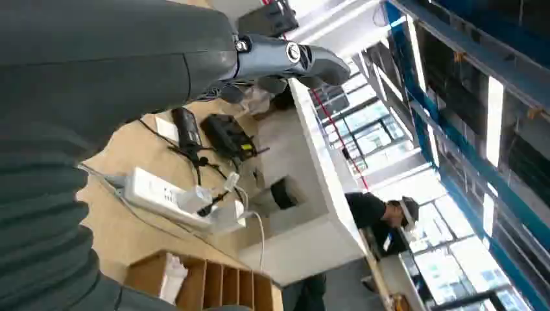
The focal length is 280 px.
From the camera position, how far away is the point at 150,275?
33.8 centimetres

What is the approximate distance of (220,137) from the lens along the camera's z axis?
70.6 centimetres

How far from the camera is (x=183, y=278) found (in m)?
0.362

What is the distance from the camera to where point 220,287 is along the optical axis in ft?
1.225

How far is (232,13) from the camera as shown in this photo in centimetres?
135.3

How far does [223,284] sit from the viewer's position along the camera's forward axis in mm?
392
